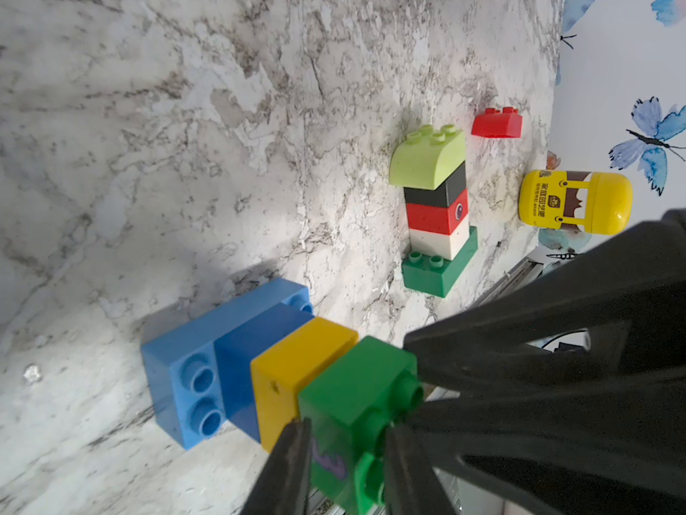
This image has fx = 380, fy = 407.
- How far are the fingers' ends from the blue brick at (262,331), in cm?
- Straight-line range from the fingertips to the blue brick at (262,331): 4.8 cm.
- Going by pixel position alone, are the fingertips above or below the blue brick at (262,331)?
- In the camera image, the fingertips are below the blue brick at (262,331).
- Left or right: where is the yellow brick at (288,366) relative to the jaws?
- To reach the yellow brick at (288,366), the hand has to go left.
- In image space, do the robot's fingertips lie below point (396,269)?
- Yes.
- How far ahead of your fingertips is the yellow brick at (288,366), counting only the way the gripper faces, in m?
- In the pointing direction, the distance still to close between the jaws and the yellow brick at (288,366) is 0.018 m.
